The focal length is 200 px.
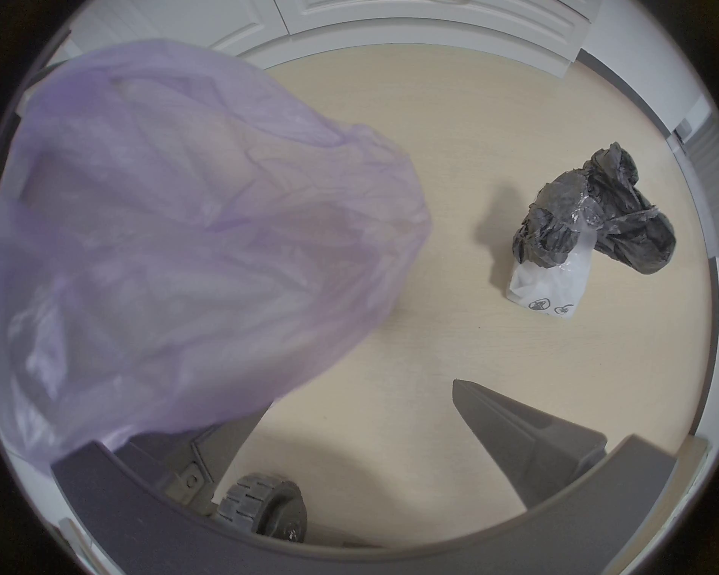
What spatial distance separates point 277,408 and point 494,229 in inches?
14.07

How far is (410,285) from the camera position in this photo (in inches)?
8.51

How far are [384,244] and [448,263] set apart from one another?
0.257ft

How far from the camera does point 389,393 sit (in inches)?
8.04

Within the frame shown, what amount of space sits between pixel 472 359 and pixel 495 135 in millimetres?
334

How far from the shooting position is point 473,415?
0.070m

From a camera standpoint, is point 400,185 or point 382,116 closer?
point 400,185

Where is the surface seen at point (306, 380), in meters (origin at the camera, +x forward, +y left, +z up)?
(0.220, 0.064, -0.112)

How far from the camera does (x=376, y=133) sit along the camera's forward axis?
25.0cm

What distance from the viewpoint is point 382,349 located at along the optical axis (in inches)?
8.34

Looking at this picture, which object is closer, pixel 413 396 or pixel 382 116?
pixel 413 396

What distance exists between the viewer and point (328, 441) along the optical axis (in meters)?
0.206

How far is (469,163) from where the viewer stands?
22.2 cm

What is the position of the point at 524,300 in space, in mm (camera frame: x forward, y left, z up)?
(168, -174, -14)

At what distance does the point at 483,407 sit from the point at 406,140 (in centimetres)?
31.7

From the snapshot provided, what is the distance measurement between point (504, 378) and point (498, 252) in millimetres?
150

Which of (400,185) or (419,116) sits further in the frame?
(419,116)

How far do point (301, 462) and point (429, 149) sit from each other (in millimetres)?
470

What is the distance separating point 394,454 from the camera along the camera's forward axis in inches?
7.58

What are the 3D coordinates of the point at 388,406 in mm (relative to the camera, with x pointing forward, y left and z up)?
(202, -33, -136)

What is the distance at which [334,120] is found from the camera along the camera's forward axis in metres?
0.267
